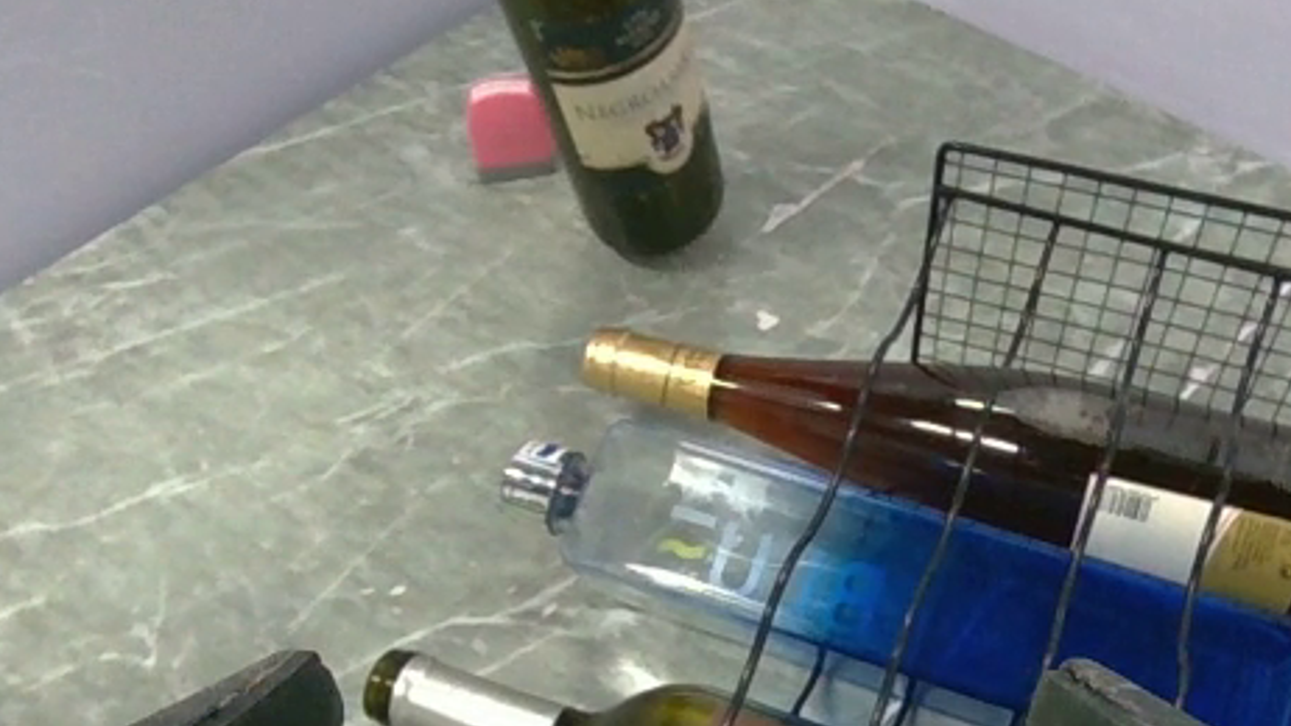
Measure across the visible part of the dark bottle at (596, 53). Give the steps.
True size ≈ 7.1 cm
Edge pixels: (531, 72), (692, 27)
Size in pixels = √((692 − 531)² + (72 − 27)²) = 167 px
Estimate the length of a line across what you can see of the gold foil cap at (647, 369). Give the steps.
True size ≈ 5.8 cm
Edge pixels: (586, 355), (711, 385)
Size in pixels = √((711 − 586)² + (385 − 355)²) = 129 px
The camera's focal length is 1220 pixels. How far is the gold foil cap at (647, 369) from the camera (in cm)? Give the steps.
Distance from the camera = focal length × true size / size in pixels = 1220 × 5.8 / 129 = 54.9 cm
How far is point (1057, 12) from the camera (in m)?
0.70
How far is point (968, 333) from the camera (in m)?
0.59
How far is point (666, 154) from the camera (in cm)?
54.2
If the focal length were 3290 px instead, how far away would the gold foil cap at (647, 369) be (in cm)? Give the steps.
Distance from the camera = focal length × true size / size in pixels = 3290 × 5.8 / 129 = 147.9 cm
